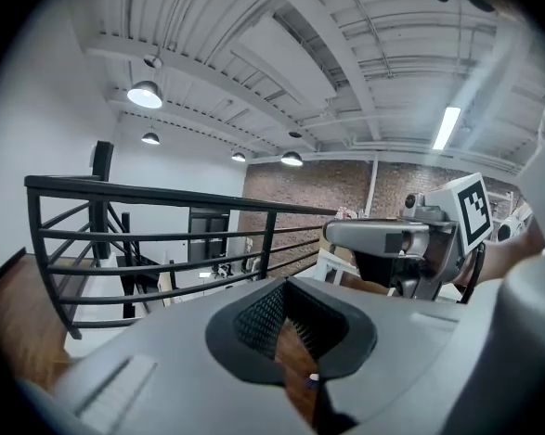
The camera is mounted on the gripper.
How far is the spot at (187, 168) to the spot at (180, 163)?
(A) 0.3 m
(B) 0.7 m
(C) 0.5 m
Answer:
A
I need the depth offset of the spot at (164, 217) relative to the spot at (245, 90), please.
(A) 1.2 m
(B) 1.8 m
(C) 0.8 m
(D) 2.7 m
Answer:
D
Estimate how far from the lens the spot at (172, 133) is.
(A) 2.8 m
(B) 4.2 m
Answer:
B
